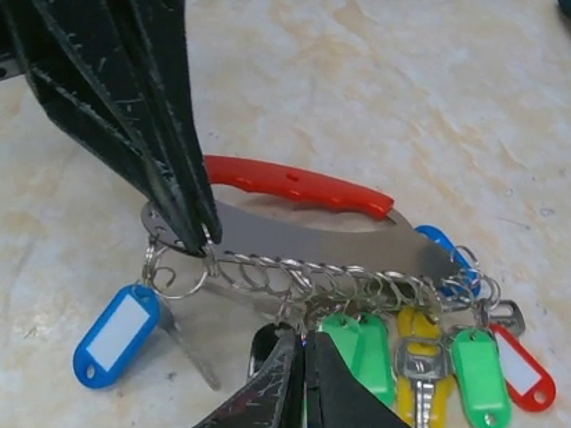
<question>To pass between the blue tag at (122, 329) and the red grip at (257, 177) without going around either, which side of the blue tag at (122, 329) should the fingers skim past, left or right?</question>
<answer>right</answer>
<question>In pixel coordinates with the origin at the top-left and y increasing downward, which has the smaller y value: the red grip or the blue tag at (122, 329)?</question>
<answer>the red grip</answer>
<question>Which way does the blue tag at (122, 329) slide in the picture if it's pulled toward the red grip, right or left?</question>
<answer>right</answer>
